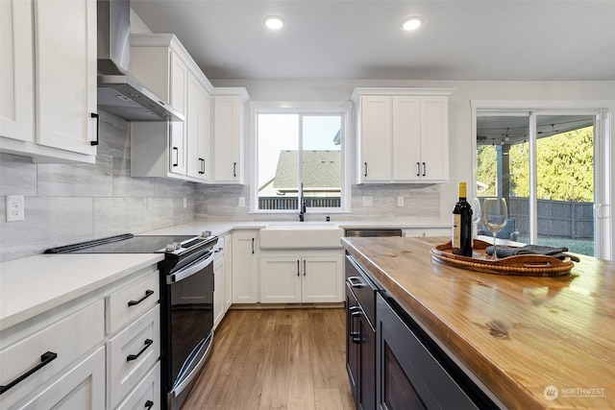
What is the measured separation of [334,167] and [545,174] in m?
2.73

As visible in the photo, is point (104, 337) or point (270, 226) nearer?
point (104, 337)

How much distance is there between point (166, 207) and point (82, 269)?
177 cm

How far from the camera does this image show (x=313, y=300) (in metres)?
3.04

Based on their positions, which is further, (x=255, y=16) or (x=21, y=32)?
(x=255, y=16)

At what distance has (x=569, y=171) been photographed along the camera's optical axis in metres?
3.80

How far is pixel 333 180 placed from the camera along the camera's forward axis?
3809 mm

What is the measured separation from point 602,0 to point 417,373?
3.22 m

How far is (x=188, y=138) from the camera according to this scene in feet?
8.67

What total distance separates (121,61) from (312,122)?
233 centimetres

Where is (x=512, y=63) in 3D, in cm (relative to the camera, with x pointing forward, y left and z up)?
(327, -230, 158)

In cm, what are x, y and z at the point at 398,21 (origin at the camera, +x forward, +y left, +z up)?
(247, -77, 156)

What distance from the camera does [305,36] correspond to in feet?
8.79

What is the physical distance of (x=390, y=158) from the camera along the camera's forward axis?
11.0ft

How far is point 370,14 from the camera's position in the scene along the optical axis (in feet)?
7.80

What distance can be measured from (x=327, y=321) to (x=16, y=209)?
7.86 feet

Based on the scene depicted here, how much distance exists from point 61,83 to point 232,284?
226 cm

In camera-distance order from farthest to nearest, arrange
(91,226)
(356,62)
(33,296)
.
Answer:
(356,62) > (91,226) > (33,296)

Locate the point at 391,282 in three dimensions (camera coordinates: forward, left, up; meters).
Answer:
(0.87, -0.25, -0.23)

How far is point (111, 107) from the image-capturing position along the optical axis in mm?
1840

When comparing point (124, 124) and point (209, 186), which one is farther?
point (209, 186)

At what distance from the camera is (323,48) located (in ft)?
9.47

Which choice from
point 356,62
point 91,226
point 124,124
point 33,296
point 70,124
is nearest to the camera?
point 33,296
